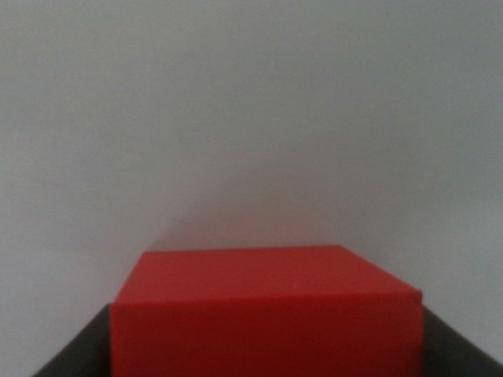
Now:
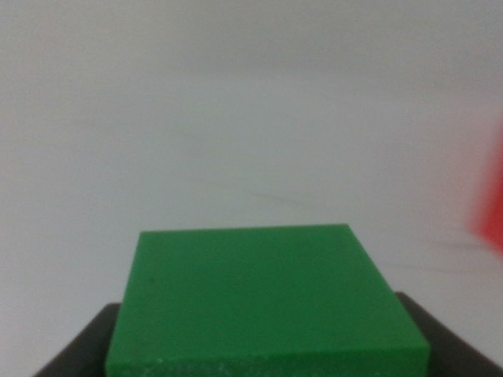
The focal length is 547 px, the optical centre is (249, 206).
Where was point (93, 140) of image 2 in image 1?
out of view
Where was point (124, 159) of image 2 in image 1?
out of view
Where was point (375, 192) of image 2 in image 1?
out of view
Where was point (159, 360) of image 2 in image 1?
moved
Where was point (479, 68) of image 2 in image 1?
[58, 182]
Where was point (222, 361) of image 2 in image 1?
moved
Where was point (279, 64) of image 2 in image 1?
out of view
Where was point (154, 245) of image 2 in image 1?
moved
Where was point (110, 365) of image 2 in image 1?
on the gripper
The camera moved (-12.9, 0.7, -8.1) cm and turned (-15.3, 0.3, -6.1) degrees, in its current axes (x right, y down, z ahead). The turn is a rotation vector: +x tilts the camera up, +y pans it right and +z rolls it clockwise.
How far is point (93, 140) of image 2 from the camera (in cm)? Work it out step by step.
In image 1: out of view, so can't triangulate
Depth ≈ 19.9 cm
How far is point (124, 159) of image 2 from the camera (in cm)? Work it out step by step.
In image 1: out of view, so can't triangulate
Depth ≈ 20.3 cm
